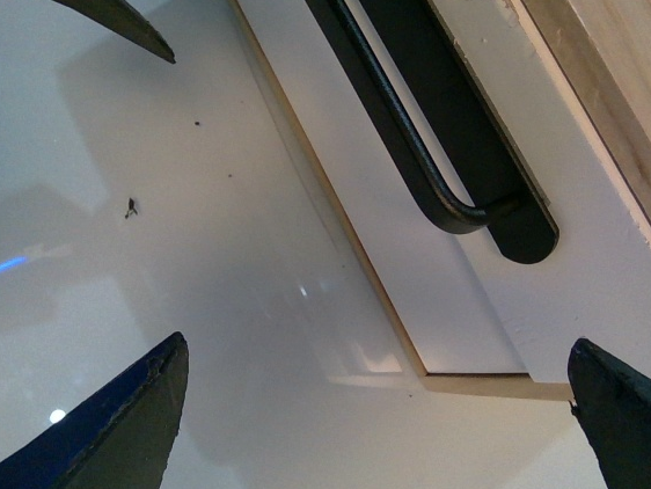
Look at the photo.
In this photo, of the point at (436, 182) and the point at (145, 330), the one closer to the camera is the point at (436, 182).
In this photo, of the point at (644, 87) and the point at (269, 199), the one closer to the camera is the point at (644, 87).
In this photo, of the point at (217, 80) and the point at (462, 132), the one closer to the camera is the point at (462, 132).
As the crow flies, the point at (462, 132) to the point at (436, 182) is 1.1 inches.
